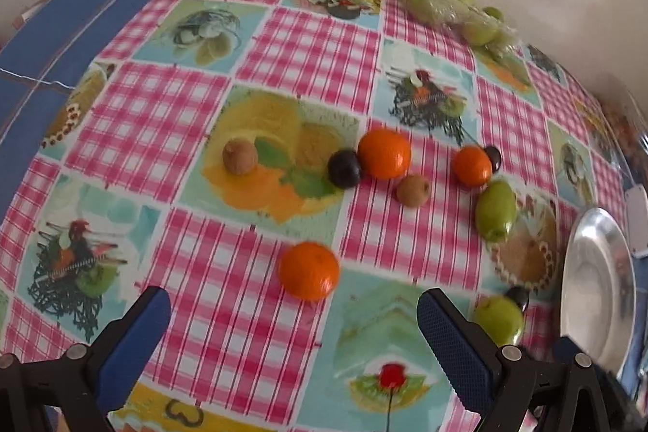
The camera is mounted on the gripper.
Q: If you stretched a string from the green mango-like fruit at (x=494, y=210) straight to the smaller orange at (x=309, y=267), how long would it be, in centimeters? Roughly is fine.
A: Approximately 15 cm.
